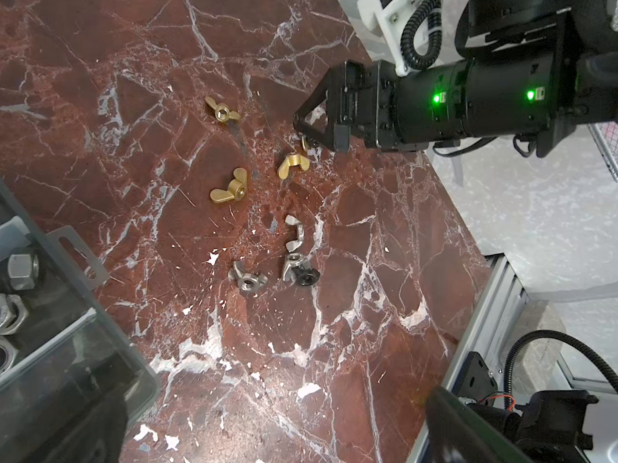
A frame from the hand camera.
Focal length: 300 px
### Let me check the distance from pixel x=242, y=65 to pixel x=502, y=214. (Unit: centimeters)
49.7 cm

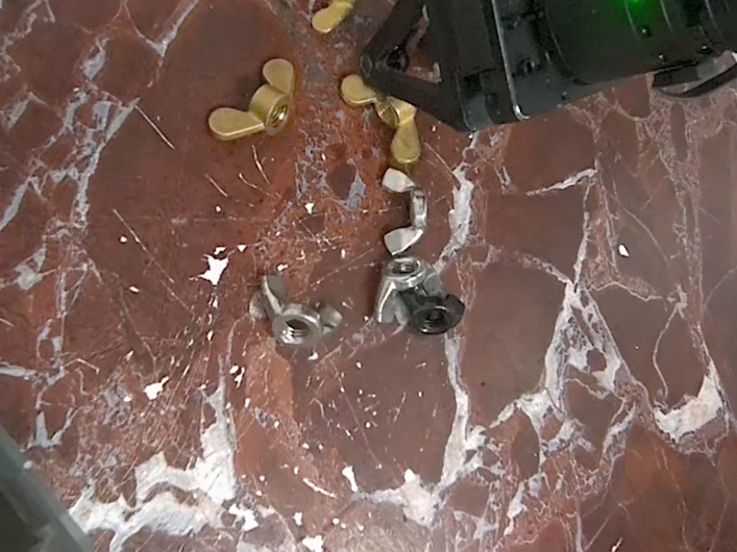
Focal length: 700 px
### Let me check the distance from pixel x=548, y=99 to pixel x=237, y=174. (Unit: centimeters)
13.2 cm

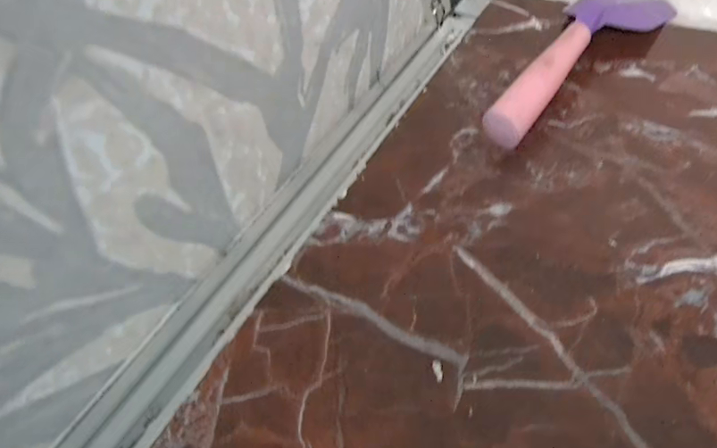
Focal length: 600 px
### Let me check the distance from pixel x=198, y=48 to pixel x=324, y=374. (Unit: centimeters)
18.2 cm

